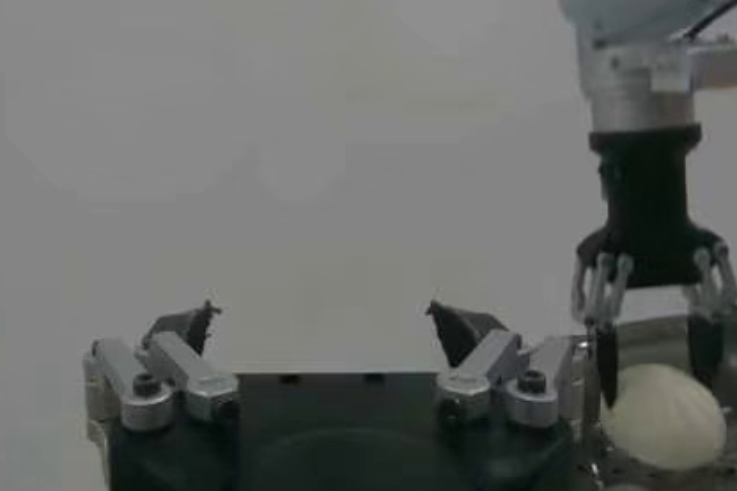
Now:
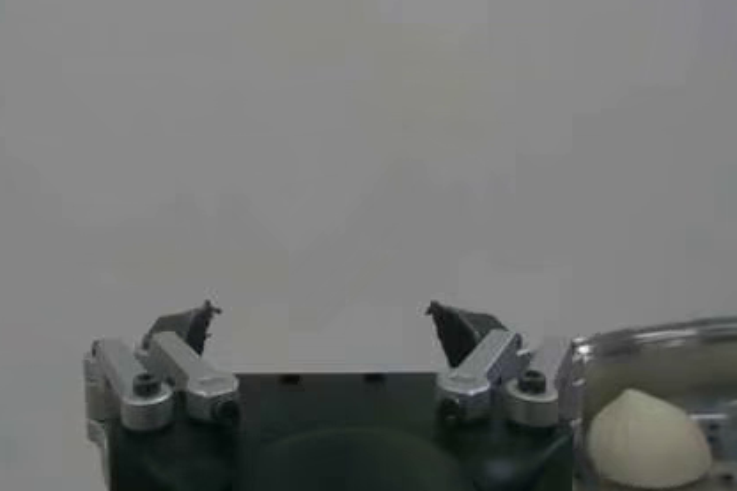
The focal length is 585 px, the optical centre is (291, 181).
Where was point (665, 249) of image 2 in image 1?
hidden
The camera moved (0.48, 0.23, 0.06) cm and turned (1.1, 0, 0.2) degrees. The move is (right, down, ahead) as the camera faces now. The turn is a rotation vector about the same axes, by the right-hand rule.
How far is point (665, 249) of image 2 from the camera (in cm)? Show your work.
In image 1: hidden, so can't triangulate
Depth by eye ~ 51.6 cm
